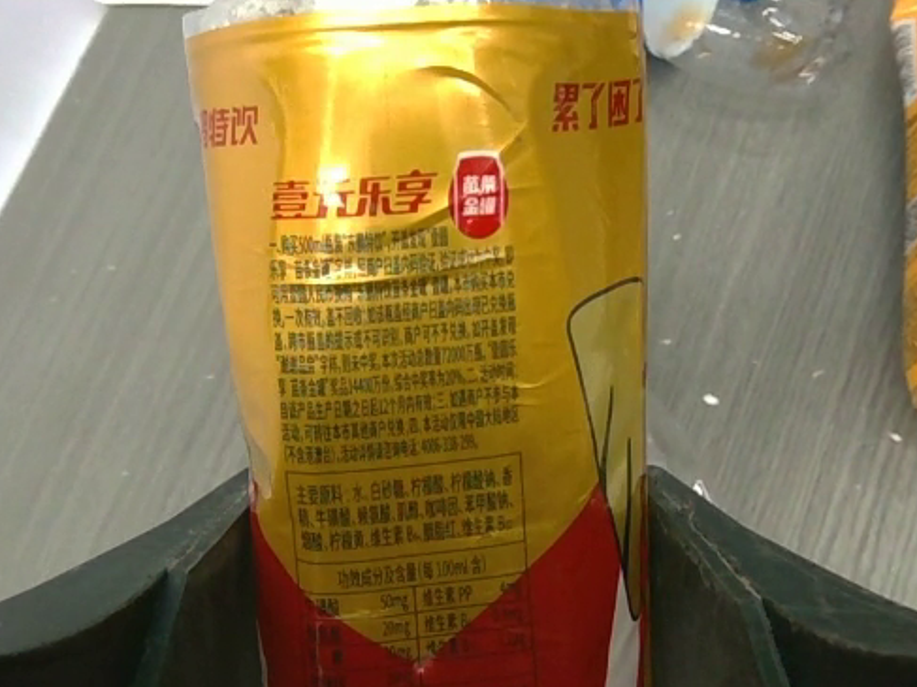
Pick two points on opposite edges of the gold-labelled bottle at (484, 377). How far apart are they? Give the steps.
True size ≈ 5.2 cm
Edges: (234, 380), (642, 376)
Size in pixels = sqrt((642 - 234)^2 + (380 - 376)^2) = 408 px
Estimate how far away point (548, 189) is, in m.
0.093
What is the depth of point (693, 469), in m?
0.294
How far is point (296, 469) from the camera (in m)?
0.098
